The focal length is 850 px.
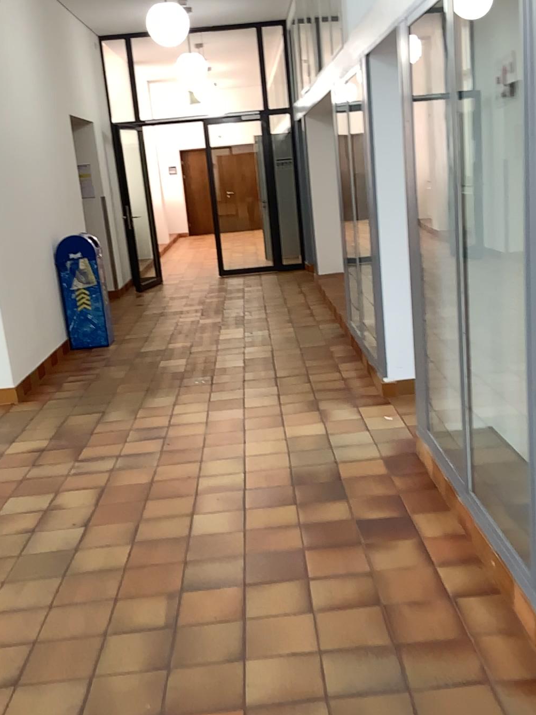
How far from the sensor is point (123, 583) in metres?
3.40

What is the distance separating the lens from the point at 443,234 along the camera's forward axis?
411 centimetres

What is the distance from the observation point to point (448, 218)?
4080mm

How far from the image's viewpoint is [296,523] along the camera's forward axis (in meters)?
3.82

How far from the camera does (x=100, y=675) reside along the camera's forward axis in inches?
109

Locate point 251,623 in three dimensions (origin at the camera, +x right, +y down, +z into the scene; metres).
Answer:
(-0.06, 0.94, 3.01)

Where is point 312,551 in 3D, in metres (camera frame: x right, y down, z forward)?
(0.18, 0.81, 3.53)

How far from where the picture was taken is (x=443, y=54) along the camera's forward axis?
3886 mm

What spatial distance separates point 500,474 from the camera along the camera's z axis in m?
3.68

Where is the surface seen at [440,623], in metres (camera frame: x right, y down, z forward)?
(0.59, 0.91, 2.89)

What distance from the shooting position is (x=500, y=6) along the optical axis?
3.38 metres

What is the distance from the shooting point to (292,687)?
262 centimetres
